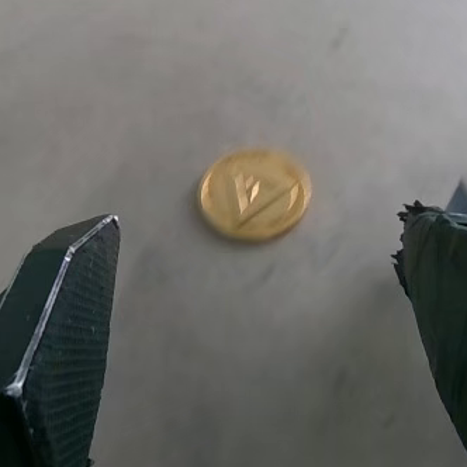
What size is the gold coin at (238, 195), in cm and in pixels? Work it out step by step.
Real span ≈ 2.4 cm
Opposite edges: (199, 195), (310, 195)
Span in the image = 310 - 199 = 111 px
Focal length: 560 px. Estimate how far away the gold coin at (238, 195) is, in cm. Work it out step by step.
Depth = focal length × real span / span in the image = 560 × 2.4 / 111 = 12.1 cm
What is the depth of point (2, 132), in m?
0.134
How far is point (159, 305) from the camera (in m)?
0.105
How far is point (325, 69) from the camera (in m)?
0.139
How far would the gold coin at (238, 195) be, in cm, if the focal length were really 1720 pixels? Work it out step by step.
Depth = focal length × real span / span in the image = 1720 × 2.4 / 111 = 37.2 cm
